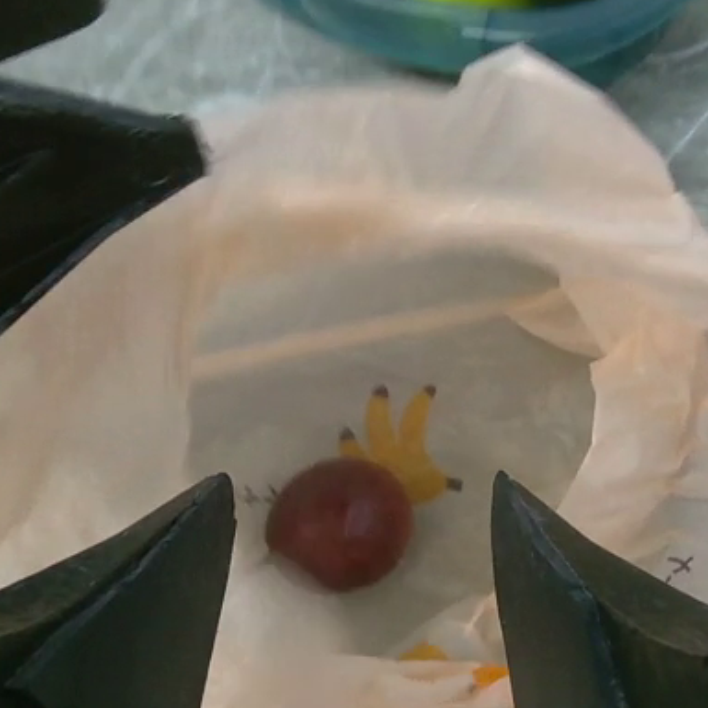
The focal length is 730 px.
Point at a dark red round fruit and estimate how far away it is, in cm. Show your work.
Position in the image: (337, 523)
Opposite edges: (289, 482), (400, 560)
Span in the image = sqrt((400 - 289)^2 + (560 - 482)^2) = 136 px
Physical span ≈ 6.2 cm
Distance = focal length * physical span / span in the image = 730 * 6.2 / 136 = 33.3 cm
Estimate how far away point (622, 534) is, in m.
0.279
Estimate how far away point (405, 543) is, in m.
0.327
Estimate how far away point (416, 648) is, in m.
0.314
